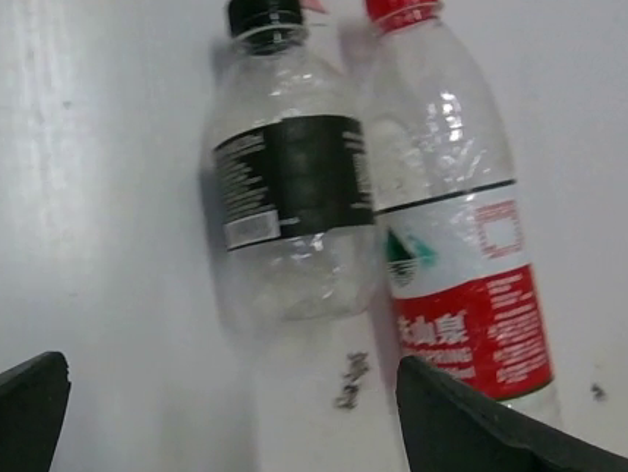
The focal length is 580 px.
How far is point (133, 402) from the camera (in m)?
0.24
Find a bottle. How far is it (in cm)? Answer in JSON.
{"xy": [286, 129], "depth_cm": 21.0}
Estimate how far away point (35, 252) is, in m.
0.23
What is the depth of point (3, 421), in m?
0.11
